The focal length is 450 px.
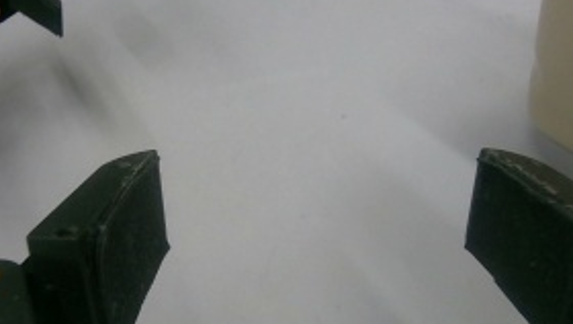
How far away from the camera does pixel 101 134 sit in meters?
0.307

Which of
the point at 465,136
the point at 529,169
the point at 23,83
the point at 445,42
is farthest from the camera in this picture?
the point at 23,83

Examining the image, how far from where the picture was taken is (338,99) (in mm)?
255

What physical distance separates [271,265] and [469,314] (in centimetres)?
8.7

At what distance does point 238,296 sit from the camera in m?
0.200

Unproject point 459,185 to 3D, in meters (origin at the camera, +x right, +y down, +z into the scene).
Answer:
(0.077, 0.011, 0.199)

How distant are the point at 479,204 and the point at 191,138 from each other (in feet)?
0.670

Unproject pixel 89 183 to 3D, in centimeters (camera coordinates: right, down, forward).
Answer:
(-3.9, 0.4, 8.8)

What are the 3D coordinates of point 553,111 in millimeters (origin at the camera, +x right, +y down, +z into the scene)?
(107, -20, 179)

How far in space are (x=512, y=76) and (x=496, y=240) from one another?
16.0 cm

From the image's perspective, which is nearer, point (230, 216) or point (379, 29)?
point (230, 216)

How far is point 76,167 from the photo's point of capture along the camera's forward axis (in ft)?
0.966

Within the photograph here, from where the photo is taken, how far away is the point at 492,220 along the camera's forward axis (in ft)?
0.314

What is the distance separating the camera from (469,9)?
10.44 inches

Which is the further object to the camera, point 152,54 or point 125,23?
point 125,23

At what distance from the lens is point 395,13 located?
0.284 metres

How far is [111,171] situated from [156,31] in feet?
0.970

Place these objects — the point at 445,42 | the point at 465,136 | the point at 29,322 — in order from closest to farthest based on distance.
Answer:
the point at 29,322
the point at 465,136
the point at 445,42

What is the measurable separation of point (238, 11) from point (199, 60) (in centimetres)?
5.2

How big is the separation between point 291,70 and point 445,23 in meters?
0.094

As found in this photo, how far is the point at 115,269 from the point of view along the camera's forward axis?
77mm

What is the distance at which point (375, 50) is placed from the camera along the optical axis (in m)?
0.269

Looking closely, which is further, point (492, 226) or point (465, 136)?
point (465, 136)
